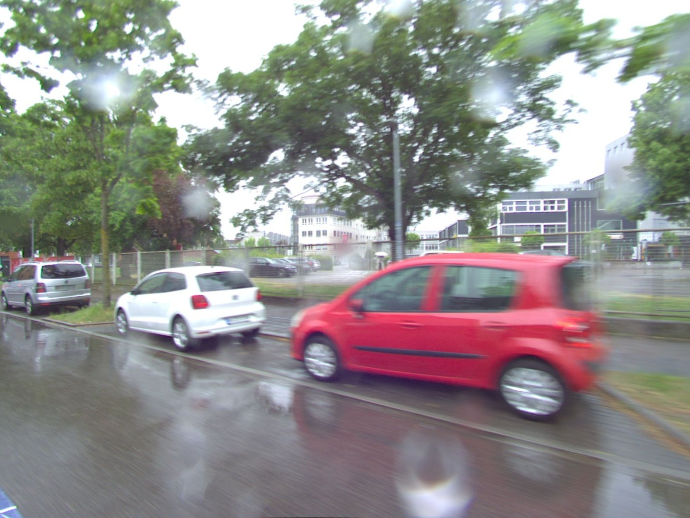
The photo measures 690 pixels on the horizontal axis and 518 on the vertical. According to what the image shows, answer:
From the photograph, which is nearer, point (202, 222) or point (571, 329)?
point (571, 329)

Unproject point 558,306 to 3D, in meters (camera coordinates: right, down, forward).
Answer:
(1.99, 0.43, 4.20)

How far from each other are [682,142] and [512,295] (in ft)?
88.5

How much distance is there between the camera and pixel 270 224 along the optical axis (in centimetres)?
1588

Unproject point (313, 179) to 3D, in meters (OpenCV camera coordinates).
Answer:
(-1.14, -2.77, 15.38)

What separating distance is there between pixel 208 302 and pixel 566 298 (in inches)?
210

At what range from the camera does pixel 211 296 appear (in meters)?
7.26

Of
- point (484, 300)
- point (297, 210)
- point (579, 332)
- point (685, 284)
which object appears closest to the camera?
point (579, 332)

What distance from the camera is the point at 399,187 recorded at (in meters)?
12.1

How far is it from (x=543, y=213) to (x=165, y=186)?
65308 mm

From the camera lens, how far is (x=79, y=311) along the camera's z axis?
1234 centimetres

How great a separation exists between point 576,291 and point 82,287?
45.9 ft

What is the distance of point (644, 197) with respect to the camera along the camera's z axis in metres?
26.4

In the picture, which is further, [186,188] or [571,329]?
[186,188]

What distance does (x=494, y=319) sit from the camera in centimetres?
437

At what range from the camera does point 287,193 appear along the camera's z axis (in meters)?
14.9

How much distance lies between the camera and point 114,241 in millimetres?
20598

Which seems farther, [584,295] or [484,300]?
[484,300]

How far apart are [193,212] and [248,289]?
15.9m

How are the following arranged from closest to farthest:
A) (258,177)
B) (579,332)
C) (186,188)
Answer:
(579,332) < (258,177) < (186,188)

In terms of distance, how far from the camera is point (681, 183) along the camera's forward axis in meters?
23.5

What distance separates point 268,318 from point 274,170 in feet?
21.2

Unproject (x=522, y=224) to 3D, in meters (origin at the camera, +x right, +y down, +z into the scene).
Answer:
(28.59, -5.48, 71.99)
